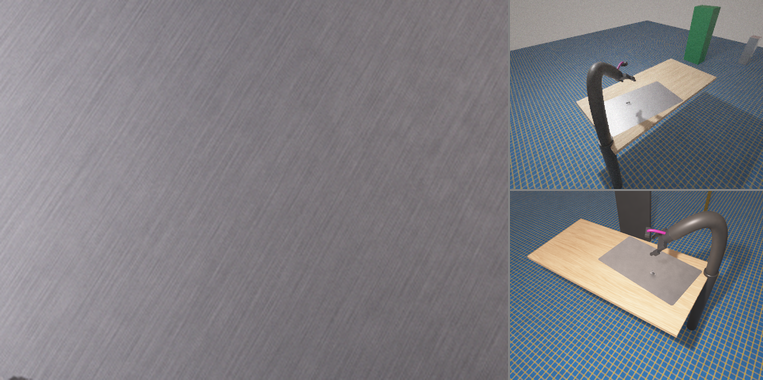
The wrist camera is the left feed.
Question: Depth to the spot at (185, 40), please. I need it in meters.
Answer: 0.338 m.

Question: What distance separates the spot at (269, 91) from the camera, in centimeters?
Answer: 34.6 cm.

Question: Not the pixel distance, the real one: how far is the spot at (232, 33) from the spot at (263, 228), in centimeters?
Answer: 7.2 cm.

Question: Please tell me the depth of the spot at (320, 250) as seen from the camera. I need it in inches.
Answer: 13.5 in.

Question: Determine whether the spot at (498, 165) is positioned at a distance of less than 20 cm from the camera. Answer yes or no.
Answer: No.

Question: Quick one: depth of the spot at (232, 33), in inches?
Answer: 13.6 in.

